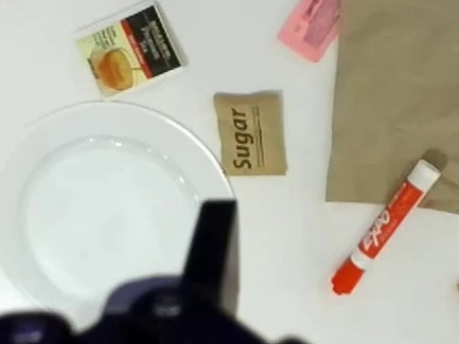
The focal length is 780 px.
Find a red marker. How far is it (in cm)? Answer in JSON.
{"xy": [423, 177], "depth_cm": 55.7}
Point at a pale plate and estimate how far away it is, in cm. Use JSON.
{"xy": [111, 174], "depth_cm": 57.1}
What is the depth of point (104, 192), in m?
0.57
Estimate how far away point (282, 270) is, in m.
0.59
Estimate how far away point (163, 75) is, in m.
0.55
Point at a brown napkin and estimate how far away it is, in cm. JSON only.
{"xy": [413, 52], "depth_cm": 54.8}
